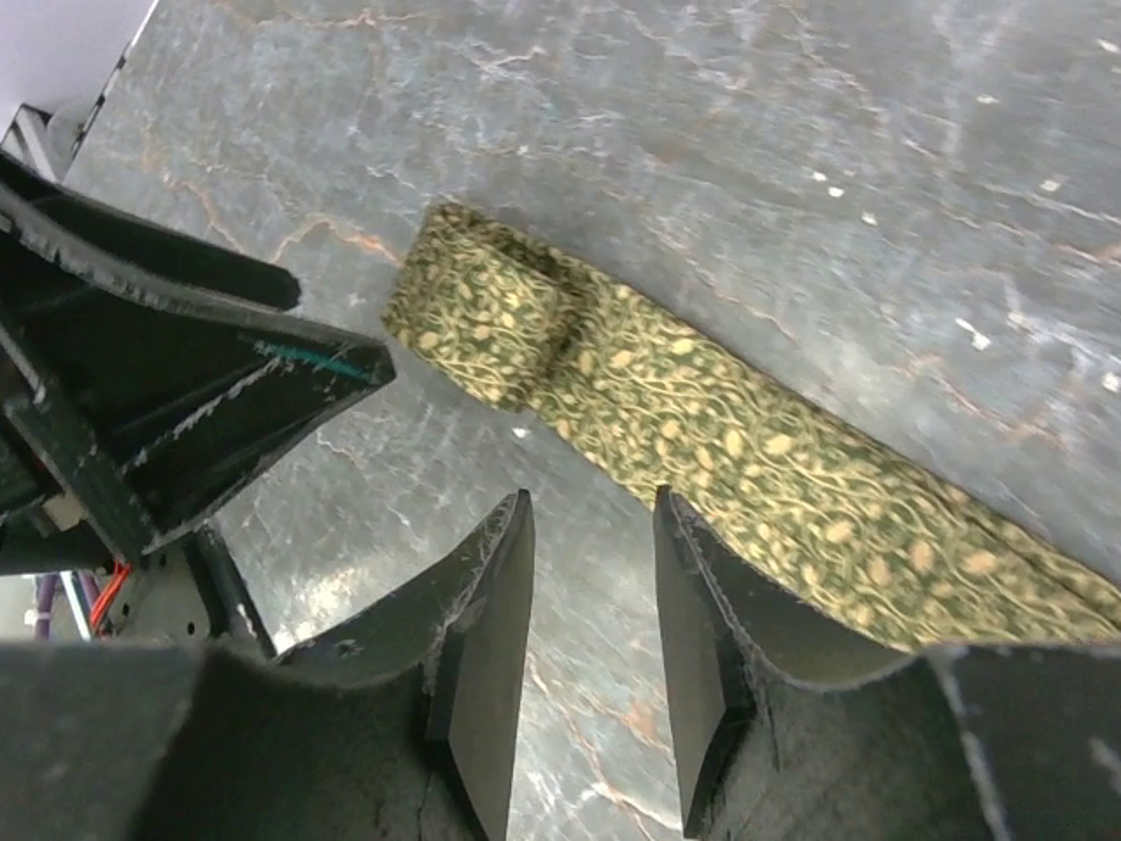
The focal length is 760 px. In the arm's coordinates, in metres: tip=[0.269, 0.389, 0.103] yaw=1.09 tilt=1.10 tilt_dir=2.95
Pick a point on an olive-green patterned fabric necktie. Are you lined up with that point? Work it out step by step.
Olive-green patterned fabric necktie: at (550, 340)
Going straight down, the gripper lands at: (740, 514)
Gap right in the image ~ -0.053 m
Gap up in the image ~ 0.055 m
Image right, in the arm's axes = (cos(yaw), sin(yaw)) = (cos(1.09), sin(1.09)) = (0.462, 0.887)
Image up, in the arm's axes = (-sin(yaw), cos(yaw)) = (-0.887, 0.462)
Move = gap right * image right + gap up * image up = -0.053 * (0.462, 0.887) + 0.055 * (-0.887, 0.462) = (-0.073, -0.022) m
New position = tip + move = (0.269, 0.389) + (-0.073, -0.022) = (0.196, 0.367) m
Length of the move = sqrt((-0.073)**2 + (-0.022)**2) = 0.076 m
Lined up (within 0.02 m)? 0.076 >= 0.02, so no
